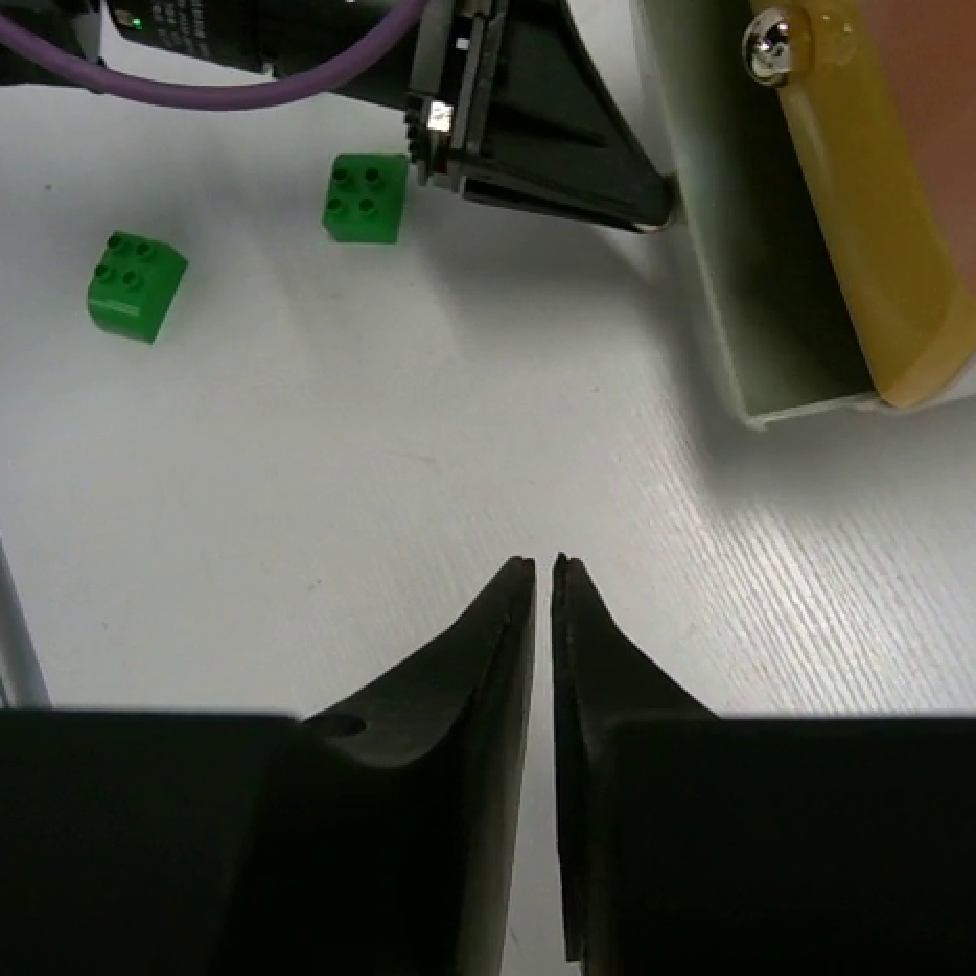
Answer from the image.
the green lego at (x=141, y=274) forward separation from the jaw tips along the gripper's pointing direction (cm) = 25
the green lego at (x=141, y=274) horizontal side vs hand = left
